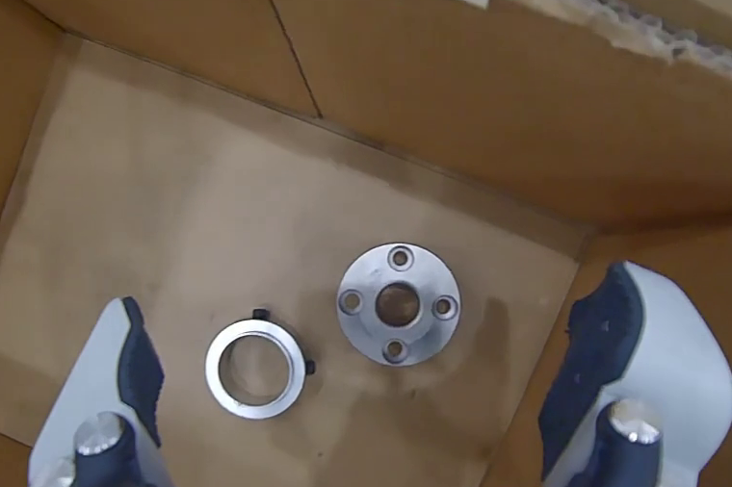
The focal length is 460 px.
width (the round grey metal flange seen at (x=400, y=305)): 5.4 centimetres.
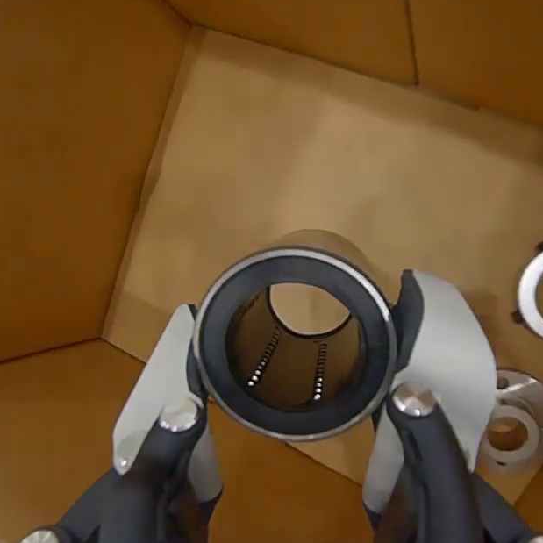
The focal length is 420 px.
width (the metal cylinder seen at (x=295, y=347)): 5.0 centimetres.
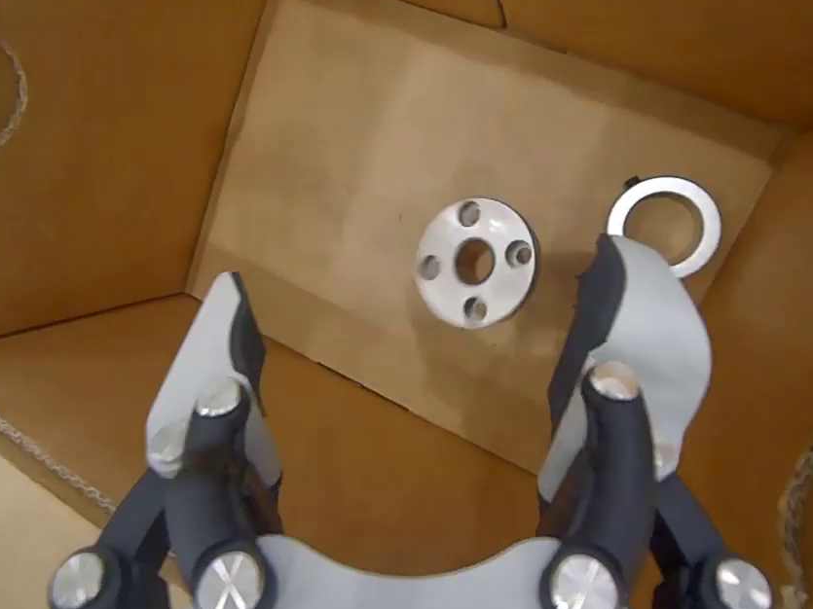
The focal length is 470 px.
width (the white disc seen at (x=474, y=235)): 6.7 centimetres.
